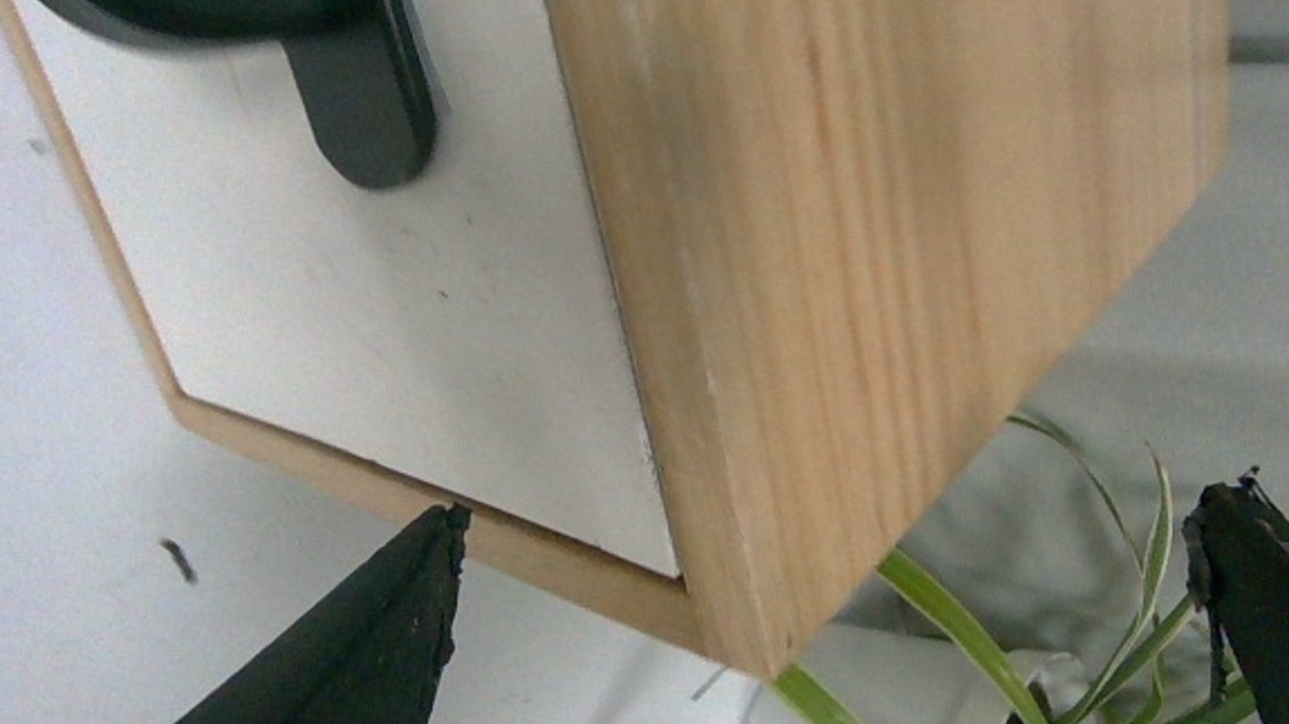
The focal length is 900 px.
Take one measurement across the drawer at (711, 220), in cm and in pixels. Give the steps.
Actual span ≈ 27.5 cm
Opposite edges: (93, 220), (1175, 220)
Span in the image = 1175 - 93 = 1082 px
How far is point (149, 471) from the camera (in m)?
0.239
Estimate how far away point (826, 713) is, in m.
0.335
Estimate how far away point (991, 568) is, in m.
0.479
